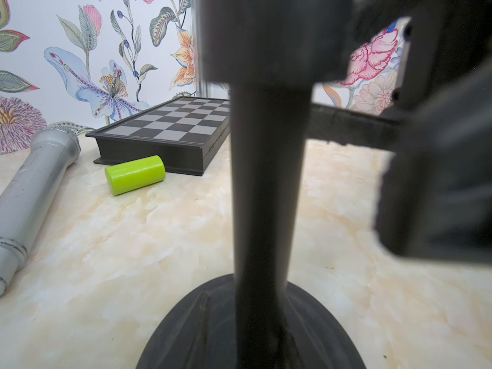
Q1. Rotating the image by a half turn, which half holds the green cylinder at 128,176, left or right?
(A) left
(B) right
A1. B

Q2. To push the green cylinder at 128,176 out of the shot without it ever being centred, should the camera turn right or left?
(A) right
(B) left
A2. A

